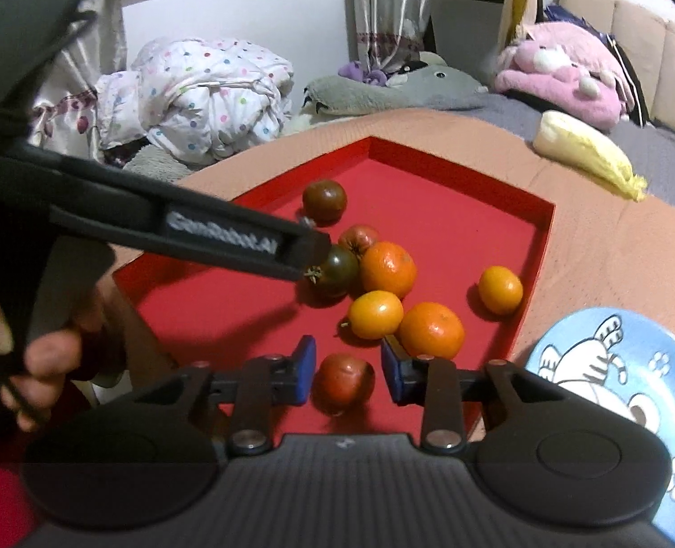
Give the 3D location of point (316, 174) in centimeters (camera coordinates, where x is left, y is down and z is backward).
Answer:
(2.2, -10.6, -34.5)

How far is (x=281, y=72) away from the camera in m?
0.90

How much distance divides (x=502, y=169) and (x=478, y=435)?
1.204 ft

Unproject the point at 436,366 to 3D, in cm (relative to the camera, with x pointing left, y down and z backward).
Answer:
(-2.9, 2.8, -9.3)

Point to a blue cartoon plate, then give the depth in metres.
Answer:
(611, 372), 0.180 metres

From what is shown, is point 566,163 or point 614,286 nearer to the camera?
point 614,286

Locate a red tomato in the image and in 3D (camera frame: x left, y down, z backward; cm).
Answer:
[344,381], at (-0.3, 5.2, -15.5)

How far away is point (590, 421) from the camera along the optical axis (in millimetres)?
51

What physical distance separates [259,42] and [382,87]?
565 millimetres

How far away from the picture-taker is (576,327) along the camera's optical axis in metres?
0.19

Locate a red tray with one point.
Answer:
(539, 237)

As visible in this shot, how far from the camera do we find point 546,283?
0.25 m

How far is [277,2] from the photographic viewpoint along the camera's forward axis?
1007 millimetres

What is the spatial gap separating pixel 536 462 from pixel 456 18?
205.8 centimetres

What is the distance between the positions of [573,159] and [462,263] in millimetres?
340

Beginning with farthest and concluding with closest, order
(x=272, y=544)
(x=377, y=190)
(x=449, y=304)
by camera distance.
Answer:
1. (x=377, y=190)
2. (x=449, y=304)
3. (x=272, y=544)

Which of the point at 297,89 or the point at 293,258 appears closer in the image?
the point at 293,258

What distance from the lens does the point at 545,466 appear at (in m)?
0.04

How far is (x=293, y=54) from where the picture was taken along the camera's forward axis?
120.5 cm

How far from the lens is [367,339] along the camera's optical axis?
0.20 m
